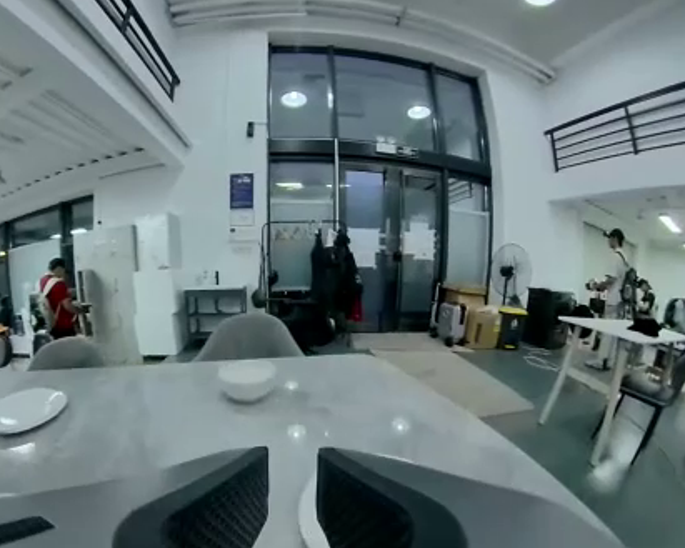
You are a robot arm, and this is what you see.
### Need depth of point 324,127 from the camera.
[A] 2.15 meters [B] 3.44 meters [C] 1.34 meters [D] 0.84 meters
[B]

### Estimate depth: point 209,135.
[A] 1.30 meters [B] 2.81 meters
[B]

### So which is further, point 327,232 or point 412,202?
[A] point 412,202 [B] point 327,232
[A]

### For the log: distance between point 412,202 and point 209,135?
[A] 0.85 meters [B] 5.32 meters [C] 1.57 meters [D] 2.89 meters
[D]

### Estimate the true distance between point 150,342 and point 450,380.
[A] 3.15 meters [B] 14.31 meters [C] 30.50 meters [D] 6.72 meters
[A]

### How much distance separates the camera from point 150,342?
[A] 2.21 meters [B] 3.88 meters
[A]

